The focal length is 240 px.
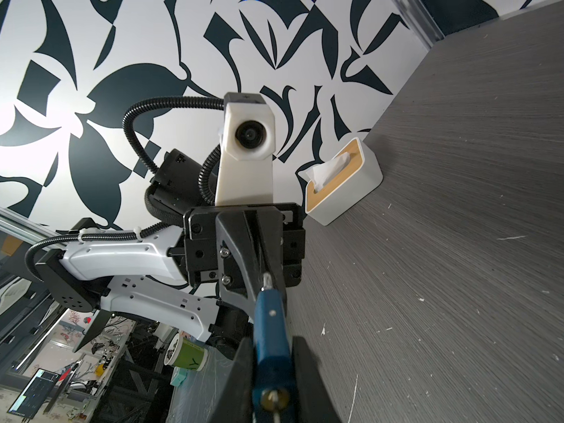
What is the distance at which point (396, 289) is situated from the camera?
13.82 inches

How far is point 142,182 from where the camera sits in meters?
0.646

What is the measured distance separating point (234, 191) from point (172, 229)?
0.204 meters

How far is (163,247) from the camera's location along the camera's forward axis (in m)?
0.324

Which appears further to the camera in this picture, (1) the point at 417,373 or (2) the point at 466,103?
(2) the point at 466,103

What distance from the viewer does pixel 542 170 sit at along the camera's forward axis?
28.3cm

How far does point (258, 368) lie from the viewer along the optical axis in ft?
0.242

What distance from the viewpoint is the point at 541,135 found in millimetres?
303

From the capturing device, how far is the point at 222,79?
0.603 metres

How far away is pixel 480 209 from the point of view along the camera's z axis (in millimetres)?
314

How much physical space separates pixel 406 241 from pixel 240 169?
1.025ft

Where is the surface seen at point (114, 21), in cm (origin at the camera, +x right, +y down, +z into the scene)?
(-37.6, -40.1, 52.3)

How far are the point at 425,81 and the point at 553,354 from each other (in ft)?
1.741

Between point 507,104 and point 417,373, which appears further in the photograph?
point 507,104

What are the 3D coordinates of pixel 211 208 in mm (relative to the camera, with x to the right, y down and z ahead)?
(-56, -2, 185)

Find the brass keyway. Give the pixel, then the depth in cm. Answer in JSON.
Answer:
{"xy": [271, 397], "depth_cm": 6.3}

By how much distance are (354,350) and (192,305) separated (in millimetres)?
290

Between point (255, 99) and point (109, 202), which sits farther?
point (109, 202)
